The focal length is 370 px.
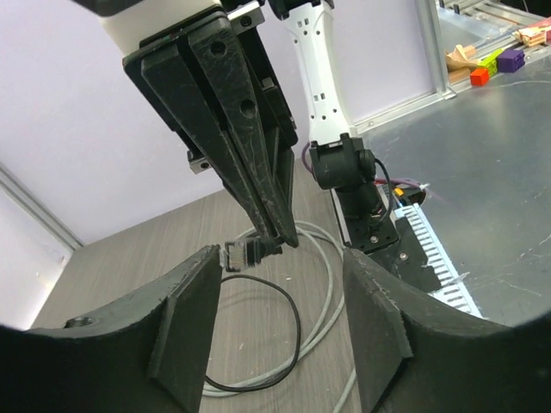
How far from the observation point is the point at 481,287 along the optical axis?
0.435 metres

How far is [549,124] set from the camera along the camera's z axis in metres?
0.591

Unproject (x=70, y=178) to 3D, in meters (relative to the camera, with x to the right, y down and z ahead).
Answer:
(-0.504, -0.069, 0.923)

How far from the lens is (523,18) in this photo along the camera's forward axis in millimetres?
901

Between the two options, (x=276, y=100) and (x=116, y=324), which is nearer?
(x=116, y=324)

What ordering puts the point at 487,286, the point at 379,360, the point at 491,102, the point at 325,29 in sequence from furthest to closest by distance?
the point at 491,102 → the point at 325,29 → the point at 487,286 → the point at 379,360

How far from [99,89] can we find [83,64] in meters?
0.056

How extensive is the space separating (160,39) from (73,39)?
2.257 ft

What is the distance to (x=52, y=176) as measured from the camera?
3.019 feet

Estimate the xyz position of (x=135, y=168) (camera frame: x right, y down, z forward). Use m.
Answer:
(-0.338, -0.093, 0.908)

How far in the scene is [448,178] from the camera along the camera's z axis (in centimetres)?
59.9

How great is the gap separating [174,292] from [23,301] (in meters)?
0.955

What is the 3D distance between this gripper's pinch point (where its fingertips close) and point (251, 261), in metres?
0.024

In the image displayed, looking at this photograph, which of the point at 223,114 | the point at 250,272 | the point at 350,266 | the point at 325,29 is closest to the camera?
the point at 350,266

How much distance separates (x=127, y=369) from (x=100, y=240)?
40.32 inches

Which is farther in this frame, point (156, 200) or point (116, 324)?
point (156, 200)

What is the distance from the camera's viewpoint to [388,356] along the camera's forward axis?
0.268 ft

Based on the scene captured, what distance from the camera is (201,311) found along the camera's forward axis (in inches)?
4.58

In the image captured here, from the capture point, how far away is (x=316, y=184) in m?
0.751

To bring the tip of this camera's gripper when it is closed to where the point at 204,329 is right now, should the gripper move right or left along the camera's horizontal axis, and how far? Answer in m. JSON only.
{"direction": "left", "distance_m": 0.025}

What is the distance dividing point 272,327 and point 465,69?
698mm

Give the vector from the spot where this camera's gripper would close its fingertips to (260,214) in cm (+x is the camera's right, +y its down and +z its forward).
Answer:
(-1.0, -1.4, 5.8)

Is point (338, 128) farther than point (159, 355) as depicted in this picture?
Yes

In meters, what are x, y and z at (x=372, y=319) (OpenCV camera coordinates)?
(0.026, 0.030, 0.097)

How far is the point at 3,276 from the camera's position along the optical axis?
2.731ft

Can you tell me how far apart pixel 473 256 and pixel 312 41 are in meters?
0.360

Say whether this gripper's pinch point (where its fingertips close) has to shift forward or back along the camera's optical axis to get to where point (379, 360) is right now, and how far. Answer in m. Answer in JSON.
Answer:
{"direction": "back", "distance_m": 0.058}
